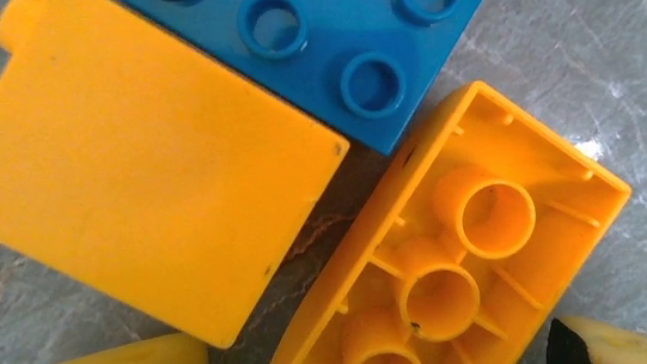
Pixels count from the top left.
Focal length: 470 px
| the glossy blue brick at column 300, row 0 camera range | 7 centimetres. |
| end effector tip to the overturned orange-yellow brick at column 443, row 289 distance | 2 centimetres. |
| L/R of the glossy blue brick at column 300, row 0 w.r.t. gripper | Left. |
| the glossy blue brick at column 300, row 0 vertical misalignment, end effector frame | Up: 6 centimetres. |
